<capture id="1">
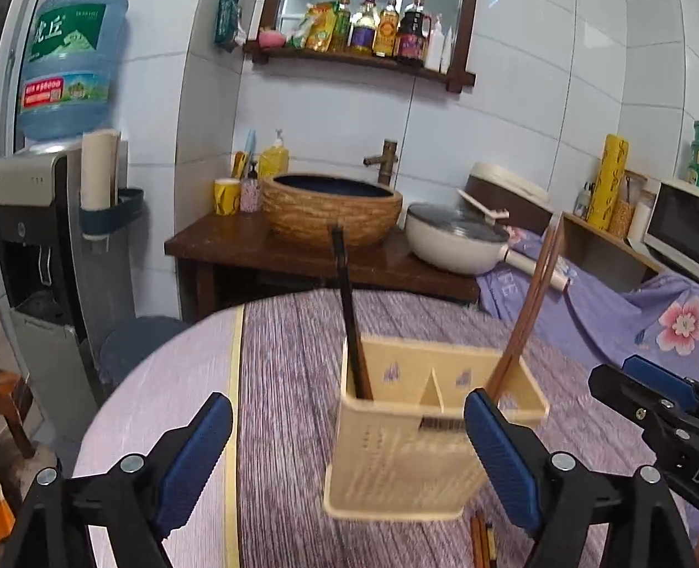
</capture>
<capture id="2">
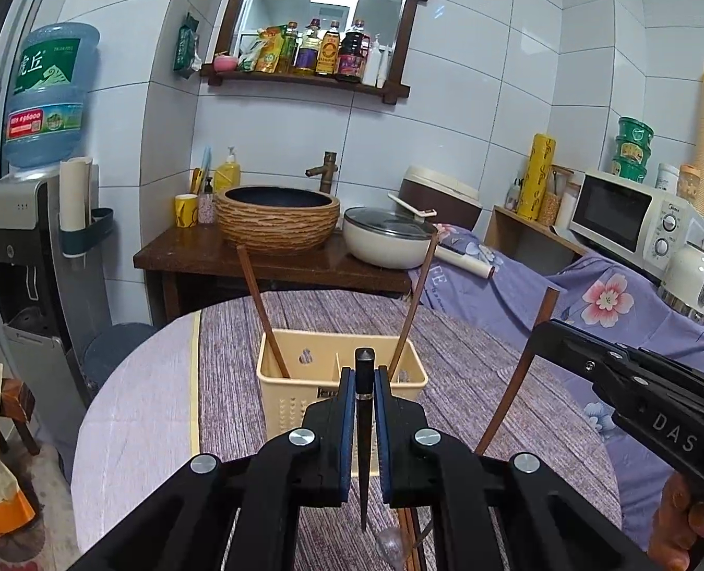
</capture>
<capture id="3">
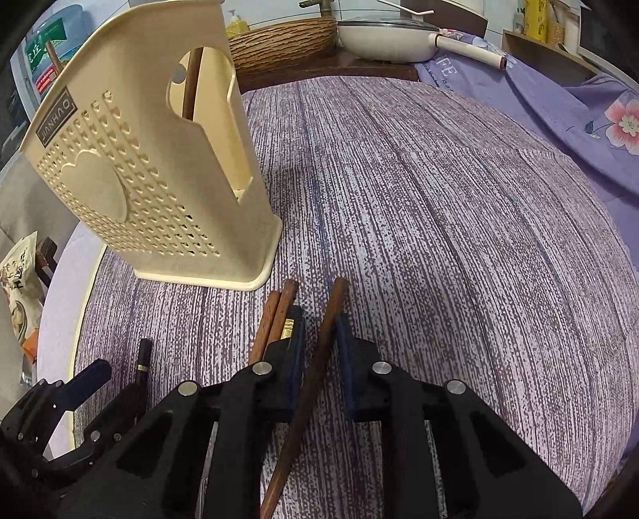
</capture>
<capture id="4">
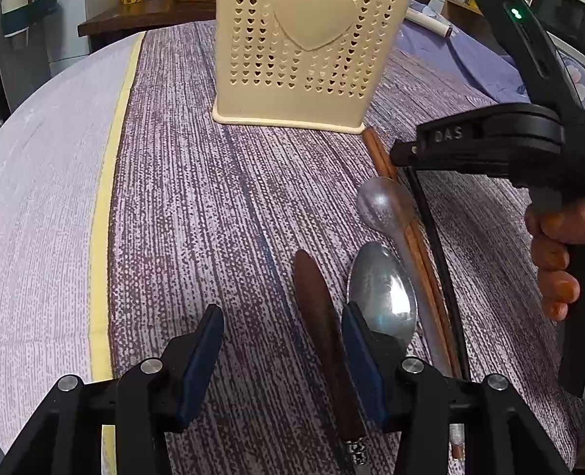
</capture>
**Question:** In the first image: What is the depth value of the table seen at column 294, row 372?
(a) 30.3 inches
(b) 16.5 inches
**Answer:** b

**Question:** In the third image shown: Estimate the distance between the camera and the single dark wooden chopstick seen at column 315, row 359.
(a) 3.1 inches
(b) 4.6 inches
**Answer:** b

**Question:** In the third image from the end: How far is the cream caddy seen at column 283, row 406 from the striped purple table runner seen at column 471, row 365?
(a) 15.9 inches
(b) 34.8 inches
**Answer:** a

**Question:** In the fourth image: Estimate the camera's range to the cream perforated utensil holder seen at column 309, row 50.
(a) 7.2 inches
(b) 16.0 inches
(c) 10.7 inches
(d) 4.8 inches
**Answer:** a

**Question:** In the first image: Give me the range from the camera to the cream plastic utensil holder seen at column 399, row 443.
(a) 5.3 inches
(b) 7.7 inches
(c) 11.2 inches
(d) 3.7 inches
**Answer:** b

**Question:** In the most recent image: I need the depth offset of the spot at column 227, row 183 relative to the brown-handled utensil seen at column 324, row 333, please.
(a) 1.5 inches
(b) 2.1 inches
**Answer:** b

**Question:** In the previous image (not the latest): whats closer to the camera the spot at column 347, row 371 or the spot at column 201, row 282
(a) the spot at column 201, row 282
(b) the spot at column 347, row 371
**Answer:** b

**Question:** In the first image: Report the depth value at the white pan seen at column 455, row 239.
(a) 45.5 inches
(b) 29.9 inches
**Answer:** b

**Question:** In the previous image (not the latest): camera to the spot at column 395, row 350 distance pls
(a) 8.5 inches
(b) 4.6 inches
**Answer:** b

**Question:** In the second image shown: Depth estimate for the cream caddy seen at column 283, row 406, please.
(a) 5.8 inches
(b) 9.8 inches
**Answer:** b

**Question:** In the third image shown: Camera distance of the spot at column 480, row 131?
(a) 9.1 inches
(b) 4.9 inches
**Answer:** a

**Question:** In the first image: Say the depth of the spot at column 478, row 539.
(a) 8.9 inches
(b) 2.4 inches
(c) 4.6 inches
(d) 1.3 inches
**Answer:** a

